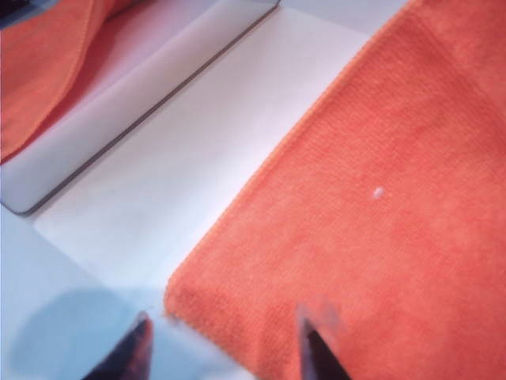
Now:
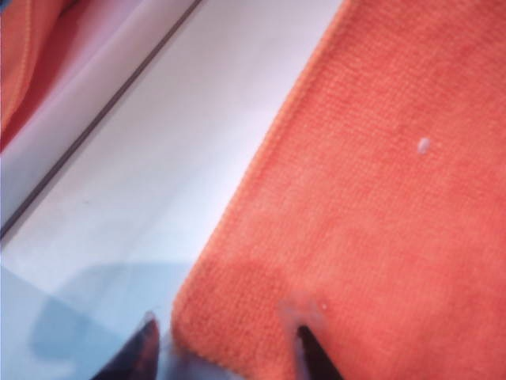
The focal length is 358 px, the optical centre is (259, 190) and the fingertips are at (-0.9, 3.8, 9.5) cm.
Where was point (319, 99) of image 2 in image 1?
[306, 145]
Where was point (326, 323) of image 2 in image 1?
[284, 314]
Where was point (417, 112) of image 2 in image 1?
[376, 167]
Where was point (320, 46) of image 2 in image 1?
[313, 107]
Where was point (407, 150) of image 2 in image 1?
[365, 194]
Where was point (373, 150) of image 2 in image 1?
[340, 189]
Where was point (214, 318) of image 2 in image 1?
[198, 296]
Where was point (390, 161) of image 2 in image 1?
[351, 200]
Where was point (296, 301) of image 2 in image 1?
[263, 293]
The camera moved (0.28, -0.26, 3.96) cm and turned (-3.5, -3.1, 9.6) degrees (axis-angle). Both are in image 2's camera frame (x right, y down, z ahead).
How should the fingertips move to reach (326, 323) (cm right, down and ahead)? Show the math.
In image 1: (284, 314)
Lens distortion: small
With the camera's turn undone = (284, 314) rotated by (3.5, 3.1, -9.6) degrees = (321, 283)
Disparity in y = 283 − 323 = -40 px
Pixels from centre = 283 − 190 = 93 px
Depth = (focal length × move down − pixels from centre × move ahead) ÷ disparity = (358 × (-0.26) − 93 × 3.96) ÷ (-40) = (-93.08 − 368.28) ÷ (-40) = -461.36 ÷ (-40) = 11.5 cm
Right of the camera = (x − centre x) × depth ÷ focal length = (326 − 259) × 11.5 ÷ 358 = 2.2 cm
Down from the camera = (y − centre y) × depth ÷ focal length = (323 − 190) × 11.5 ÷ 358 = 4.3 cm
Offset = (right, down, depth) − fingertips = (2.2, 4.3, 11.5) − (-0.9, 3.8, 9.5) = (3.1, 0.5, 2.0) cm
Between the fingers? no
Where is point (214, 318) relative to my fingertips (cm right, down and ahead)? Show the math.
In image 1: (198, 296)
Lens distortion: small
With the camera's turn undone = (198, 296) rotated by (3.5, 3.1, -9.6) degrees = (235, 279)
Disparity in y = 279 − 318 = -39 px
Pixels from centre = 279 − 190 = 89 px
Depth = (focal length × move down − pixels from centre × move ahead) ÷ disparity = (358 × (-0.26) − 89 × 3.96) ÷ (-39) = (-93.08 − 352.44) ÷ (-39) = -445.52 ÷ (-39) = 11.4 cm
Right of the camera = (x − centre x) × depth ÷ focal length = (214 − 259) × 11.4 ÷ 358 = -1.4 cm
Down from the camera = (y − centre y) × depth ÷ focal length = (318 − 190) × 11.4 ÷ 358 = 4.1 cm
Offset = (right, down, depth) − fingertips = (-1.4, 4.1, 11.4) − (-0.9, 3.8, 9.5) = (-0.5, 0.3, 1.9) cm
Between the fingers? no
